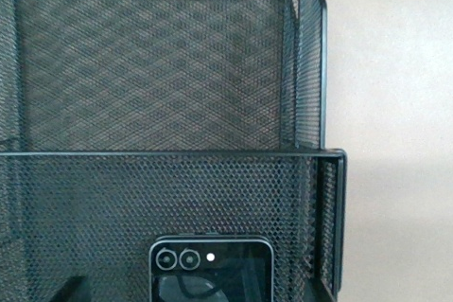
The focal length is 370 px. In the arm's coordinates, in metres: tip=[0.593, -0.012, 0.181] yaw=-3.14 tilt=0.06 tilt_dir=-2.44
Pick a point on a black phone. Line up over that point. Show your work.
Black phone: pixel (210, 279)
Where the gripper would land: (201, 251)
Offset right in the image ~ 0.005 m
Offset up in the image ~ -0.017 m
Image right, in the arm's axes = (cos(yaw), sin(yaw)) = (cos(-3.14), sin(-3.14)) = (-1.000, -0.002)
Image up, in the arm's axes = (-sin(yaw), cos(yaw)) = (0.002, -1.000)
Move = offset right * image right + offset up * image up = 0.005 * (-1.000, -0.002) + (-0.017) * (0.002, -1.000) = (-0.005, 0.017) m
Target = tip + move = (0.593, -0.012) + (-0.005, 0.017) = (0.588, 0.005) m
Length of the move = sqrt((-0.005)**2 + 0.017**2) = 0.018 m
Lined up already (within 0.02 m)? 0.018 < 0.02, so yes
